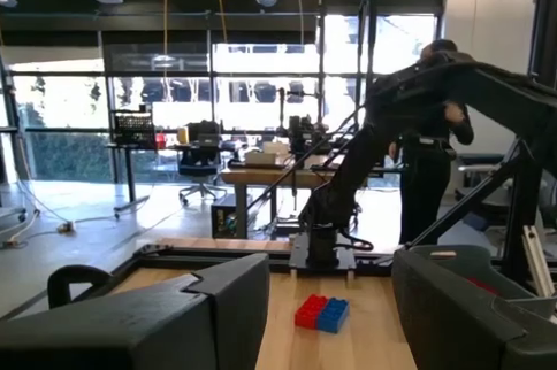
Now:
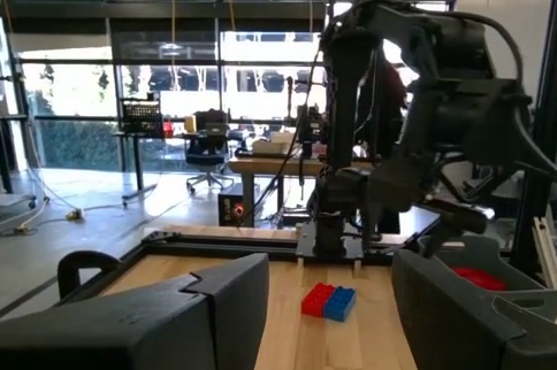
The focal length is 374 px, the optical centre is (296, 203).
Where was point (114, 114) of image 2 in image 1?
[106, 125]
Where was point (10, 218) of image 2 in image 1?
[0, 232]
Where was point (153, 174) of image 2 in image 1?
[145, 185]
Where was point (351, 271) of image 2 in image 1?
[344, 282]
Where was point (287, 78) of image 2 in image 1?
[279, 89]
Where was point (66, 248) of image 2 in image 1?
[56, 262]
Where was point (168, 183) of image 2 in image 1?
[161, 194]
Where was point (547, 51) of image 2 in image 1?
[531, 63]
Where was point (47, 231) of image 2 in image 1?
[37, 244]
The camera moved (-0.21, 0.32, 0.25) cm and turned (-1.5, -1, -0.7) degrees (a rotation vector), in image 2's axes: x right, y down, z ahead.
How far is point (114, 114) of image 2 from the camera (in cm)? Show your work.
Same point in image 1: (106, 125)
Lens distortion: small
Without the rotation = (106, 125) rotated by (1.5, 1, 0.7) degrees = (114, 113)
Disparity in y = 113 - 114 = -1 px, too small to triangulate
Estimated depth ~ 455.8 cm
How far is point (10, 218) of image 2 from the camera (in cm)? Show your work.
Same point in image 1: (0, 232)
Lens distortion: small
Without the rotation = (0, 232) rotated by (1.5, 1, 0.7) degrees = (11, 218)
Disparity in x = 11 - 10 = 1 px, too small to triangulate
Estimated depth ~ 342.3 cm
